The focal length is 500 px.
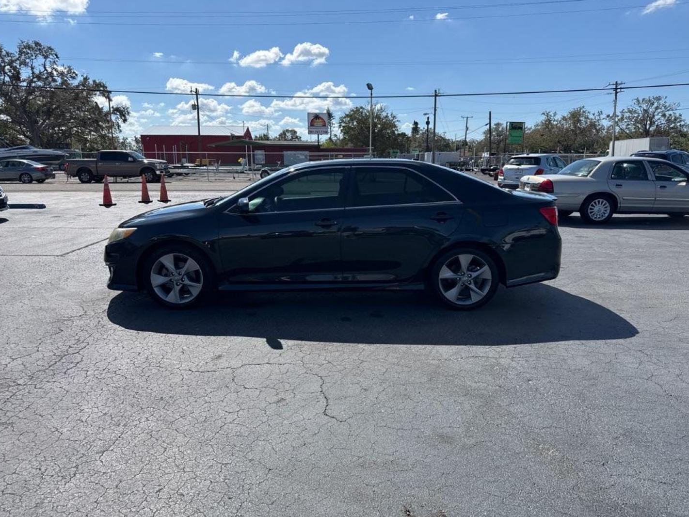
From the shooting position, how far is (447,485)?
8.72ft

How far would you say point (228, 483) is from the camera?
267 cm

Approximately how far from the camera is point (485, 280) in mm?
5401

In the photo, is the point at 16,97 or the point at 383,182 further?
the point at 16,97

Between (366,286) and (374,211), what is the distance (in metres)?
0.80

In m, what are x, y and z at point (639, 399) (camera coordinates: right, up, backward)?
(2.08, -0.99, -3.55)

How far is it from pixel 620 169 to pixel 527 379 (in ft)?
32.0

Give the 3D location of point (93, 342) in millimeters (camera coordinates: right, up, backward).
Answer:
(-2277, -764, -4581)

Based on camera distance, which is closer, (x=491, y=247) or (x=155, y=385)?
(x=155, y=385)

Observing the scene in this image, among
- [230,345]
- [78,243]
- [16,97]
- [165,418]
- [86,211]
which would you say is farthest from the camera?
[16,97]

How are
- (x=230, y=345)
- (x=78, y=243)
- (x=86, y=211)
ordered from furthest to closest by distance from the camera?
(x=86, y=211) > (x=78, y=243) > (x=230, y=345)

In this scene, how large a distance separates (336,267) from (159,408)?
2.40 metres

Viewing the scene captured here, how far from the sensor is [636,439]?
3.07m

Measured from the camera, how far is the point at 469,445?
3006 millimetres

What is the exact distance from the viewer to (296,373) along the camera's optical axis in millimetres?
3953

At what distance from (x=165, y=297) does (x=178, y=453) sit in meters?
2.79

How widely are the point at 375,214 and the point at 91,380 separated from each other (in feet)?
9.91

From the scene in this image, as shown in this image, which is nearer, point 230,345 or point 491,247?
point 230,345

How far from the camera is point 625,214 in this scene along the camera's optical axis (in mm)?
12445

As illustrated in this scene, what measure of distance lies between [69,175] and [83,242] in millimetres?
23412

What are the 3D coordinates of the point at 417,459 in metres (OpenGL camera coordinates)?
(0.42, -1.15, -2.89)

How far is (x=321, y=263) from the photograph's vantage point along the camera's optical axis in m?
5.30

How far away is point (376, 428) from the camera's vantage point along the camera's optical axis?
3.18 meters
